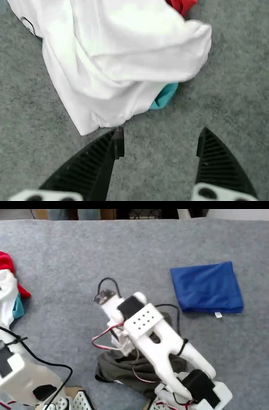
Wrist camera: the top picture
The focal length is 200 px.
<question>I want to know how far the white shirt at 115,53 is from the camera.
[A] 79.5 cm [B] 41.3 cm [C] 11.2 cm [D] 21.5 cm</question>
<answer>[D]</answer>
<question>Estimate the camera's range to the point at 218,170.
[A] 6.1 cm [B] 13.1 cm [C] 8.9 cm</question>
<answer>[C]</answer>
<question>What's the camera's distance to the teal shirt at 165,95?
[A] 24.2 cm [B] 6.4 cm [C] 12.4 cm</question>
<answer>[A]</answer>
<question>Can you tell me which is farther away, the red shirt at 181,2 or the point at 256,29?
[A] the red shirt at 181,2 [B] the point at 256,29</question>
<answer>[B]</answer>
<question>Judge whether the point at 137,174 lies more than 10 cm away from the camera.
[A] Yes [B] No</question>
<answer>[A]</answer>
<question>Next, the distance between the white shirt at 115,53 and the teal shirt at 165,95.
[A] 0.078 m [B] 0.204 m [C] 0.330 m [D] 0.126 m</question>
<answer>[A]</answer>
